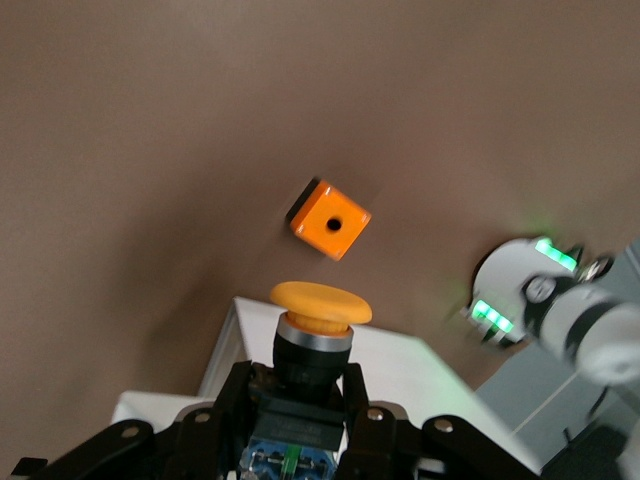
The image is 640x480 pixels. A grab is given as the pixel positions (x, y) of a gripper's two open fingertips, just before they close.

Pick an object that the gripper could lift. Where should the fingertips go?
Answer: [[310, 245], [348, 191]]

